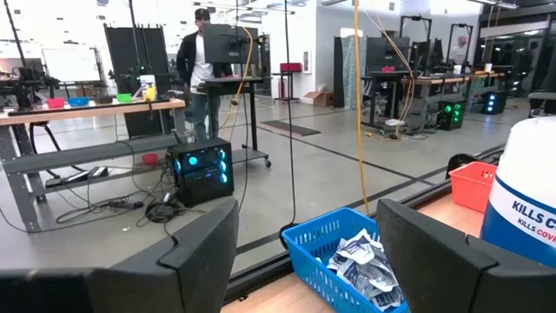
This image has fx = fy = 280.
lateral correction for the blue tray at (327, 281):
right
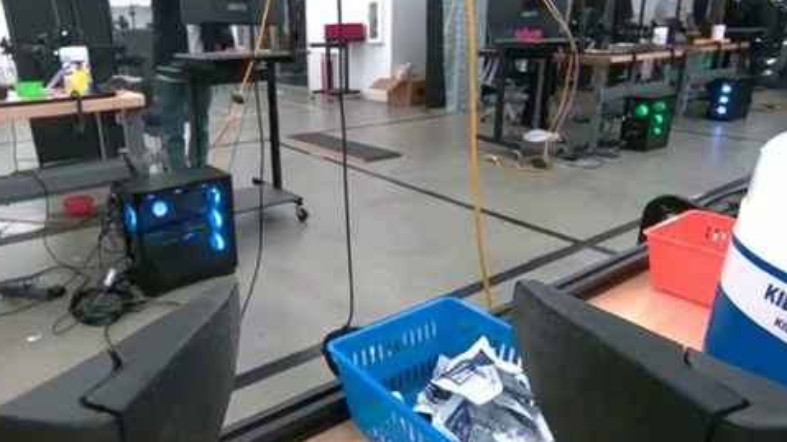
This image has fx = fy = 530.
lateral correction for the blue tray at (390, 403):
right
